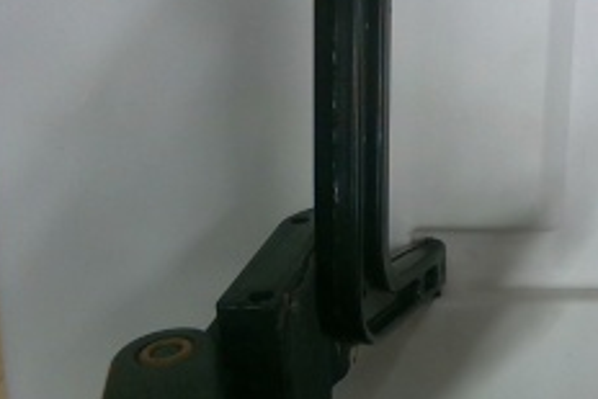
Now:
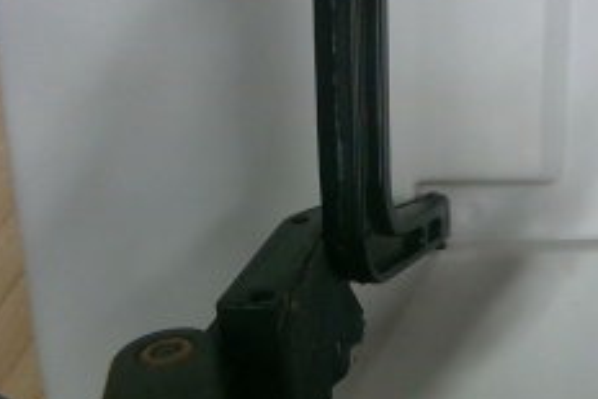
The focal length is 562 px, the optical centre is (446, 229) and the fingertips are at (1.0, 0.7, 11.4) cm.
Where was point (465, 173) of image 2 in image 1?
[462, 219]
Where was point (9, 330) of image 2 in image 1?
out of view
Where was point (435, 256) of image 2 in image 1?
[431, 305]
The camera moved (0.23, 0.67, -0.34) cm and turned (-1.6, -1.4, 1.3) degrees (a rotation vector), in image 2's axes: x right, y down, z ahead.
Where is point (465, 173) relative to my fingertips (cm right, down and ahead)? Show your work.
In image 1: (462, 219)
Lens distortion: small
Corrected for the turn = (462, 219) rotated by (1.6, 1.4, -1.3) degrees = (475, 203)
Shift in y = 203 - 173 = 30 px
Pixels from centre = 203 - 229 = -26 px
Depth = (focal length · move down - pixels from centre · move ahead) / shift = (562 · 0.67 - (-26) · (-0.34)) / 30 = (376.54 - 8.84) / 30 = 367.7 / 30 = 12.3 cm
Right of the camera = (x - centre x) · depth / focal length = (465 - 446) · 12.3 / 562 = 0.4 cm
Down from the camera = (y - centre y) · depth / focal length = (173 - 229) · 12.3 / 562 = -1.2 cm
Offset = (right, down, depth) - fingertips = (0.4, -1.2, 12.3) - (1.0, 0.7, 11.4) = (-0.6, -1.9, 0.9) cm
Between the fingers? maybe
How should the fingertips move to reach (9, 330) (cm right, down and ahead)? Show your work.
In image 1: out of view, so can't triangulate
Estimated depth ≈ 14.5 cm
Right of the camera = (x - centre x) · depth / focal length = (9 - 446) · 14.5 / 562 = -11.3 cm
Down from the camera = (y - centre y) · depth / focal length = (330 - 229) · 14.5 / 562 = 2.6 cm
Offset = (right, down, depth) - fingertips = (-11.3, 2.6, 14.5) - (1.0, 0.7, 11.4) = (-12.3, 1.9, 3.1) cm
Between the fingers? no
